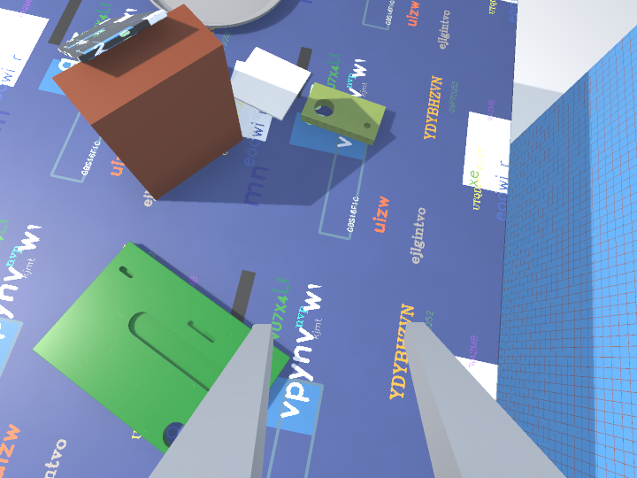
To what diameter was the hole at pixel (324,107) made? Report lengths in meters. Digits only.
0.02
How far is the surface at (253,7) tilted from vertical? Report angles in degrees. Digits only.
89
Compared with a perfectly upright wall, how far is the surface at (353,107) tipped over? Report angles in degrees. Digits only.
90
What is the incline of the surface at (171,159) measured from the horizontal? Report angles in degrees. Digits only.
90
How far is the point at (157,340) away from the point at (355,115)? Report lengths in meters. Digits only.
0.30
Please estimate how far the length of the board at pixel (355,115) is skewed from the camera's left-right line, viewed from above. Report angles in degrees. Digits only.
19
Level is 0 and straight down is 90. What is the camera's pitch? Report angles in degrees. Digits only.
73
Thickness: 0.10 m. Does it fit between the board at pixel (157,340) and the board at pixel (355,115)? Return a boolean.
True
